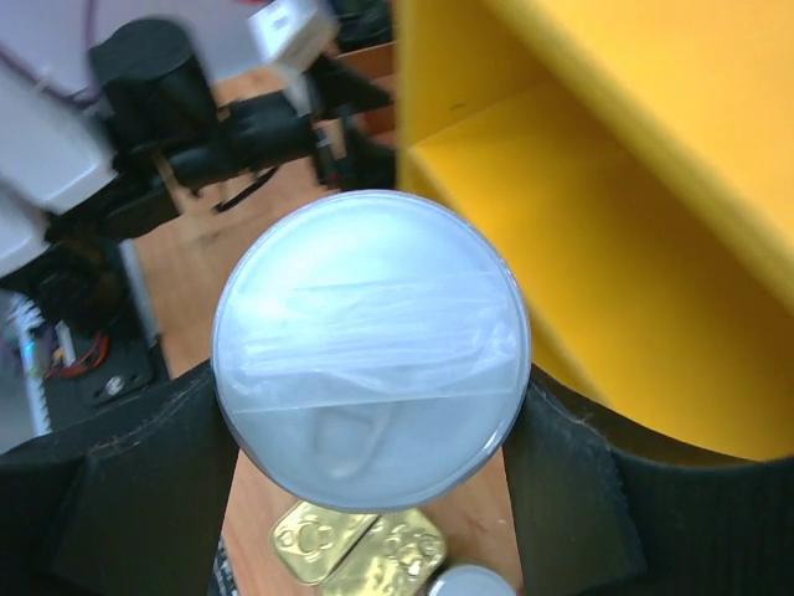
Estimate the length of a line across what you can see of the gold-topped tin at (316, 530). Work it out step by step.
Actual span ≈ 5.4 cm
Opposite edges: (292, 509), (344, 554)
Apparent span = sqrt((344 - 292)^2 + (554 - 509)^2) = 69 px
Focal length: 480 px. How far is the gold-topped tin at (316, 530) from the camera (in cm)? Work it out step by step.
Distance from the camera = focal length * actual span / apparent span = 480 * 5.4 / 69 = 37.6 cm
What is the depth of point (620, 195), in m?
0.307
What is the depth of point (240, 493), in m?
0.431
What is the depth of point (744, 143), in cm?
14.2
